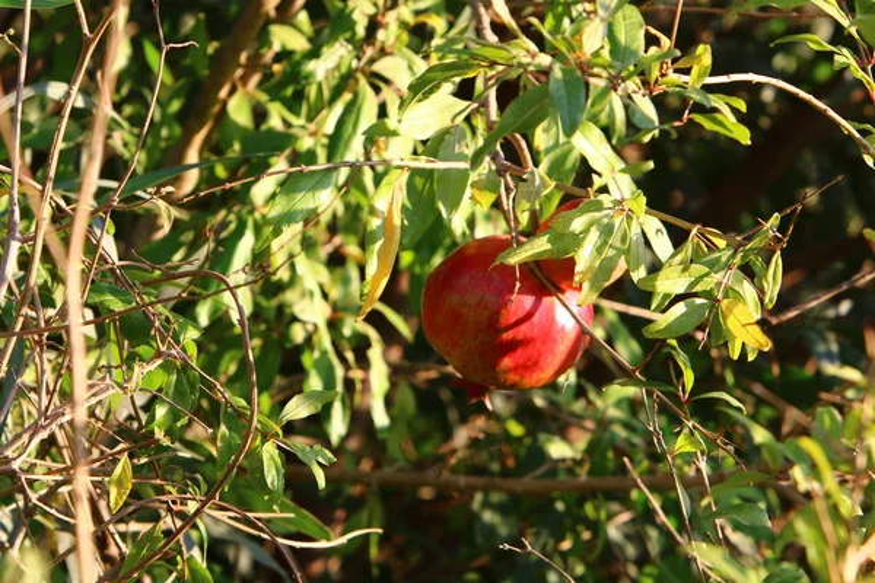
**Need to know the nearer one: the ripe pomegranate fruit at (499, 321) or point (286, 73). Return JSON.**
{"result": "ripe pomegranate fruit at (499, 321)"}

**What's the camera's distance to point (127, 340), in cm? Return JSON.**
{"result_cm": 99.9}

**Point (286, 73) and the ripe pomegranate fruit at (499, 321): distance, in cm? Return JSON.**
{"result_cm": 36.4}

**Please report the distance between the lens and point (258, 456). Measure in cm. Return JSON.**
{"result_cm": 92.5}

